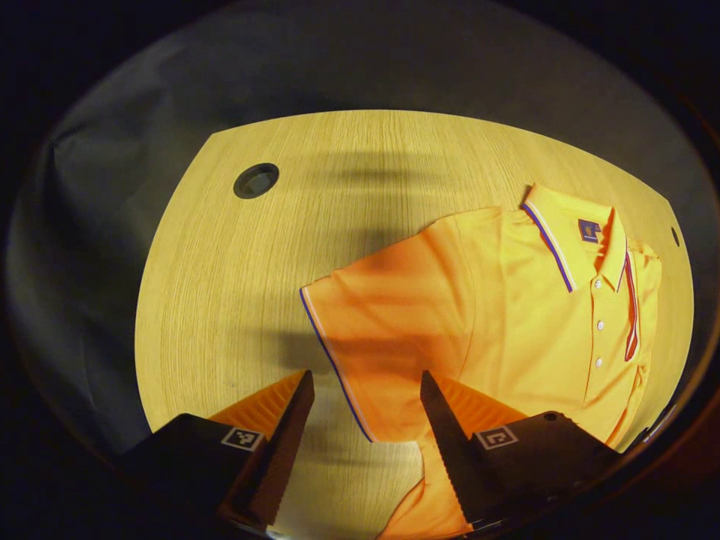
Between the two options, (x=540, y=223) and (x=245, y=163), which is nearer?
(x=540, y=223)

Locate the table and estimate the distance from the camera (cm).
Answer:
(222, 285), 20.8 cm

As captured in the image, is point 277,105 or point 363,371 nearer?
point 363,371

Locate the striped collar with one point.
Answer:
[571,232]

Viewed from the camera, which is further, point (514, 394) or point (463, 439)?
point (514, 394)

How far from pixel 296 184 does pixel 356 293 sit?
0.154m

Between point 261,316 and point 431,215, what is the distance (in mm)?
187

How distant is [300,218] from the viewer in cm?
22.6

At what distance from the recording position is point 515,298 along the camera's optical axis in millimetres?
171

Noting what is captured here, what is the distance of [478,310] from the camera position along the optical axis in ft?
0.560

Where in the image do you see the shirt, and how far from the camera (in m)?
[530,315], 0.164 m

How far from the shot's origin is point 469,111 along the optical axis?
0.253 m

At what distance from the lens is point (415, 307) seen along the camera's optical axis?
7.02 inches

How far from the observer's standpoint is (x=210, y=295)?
206mm

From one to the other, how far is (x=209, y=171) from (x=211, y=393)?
323mm

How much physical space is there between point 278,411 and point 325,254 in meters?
0.150

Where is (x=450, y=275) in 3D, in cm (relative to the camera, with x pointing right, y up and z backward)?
(7.3, -0.5, -18.3)

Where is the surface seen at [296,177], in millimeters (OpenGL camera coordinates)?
(-71, 118, -246)

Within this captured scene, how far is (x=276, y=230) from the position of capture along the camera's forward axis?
224mm

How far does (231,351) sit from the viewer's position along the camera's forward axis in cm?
18.6
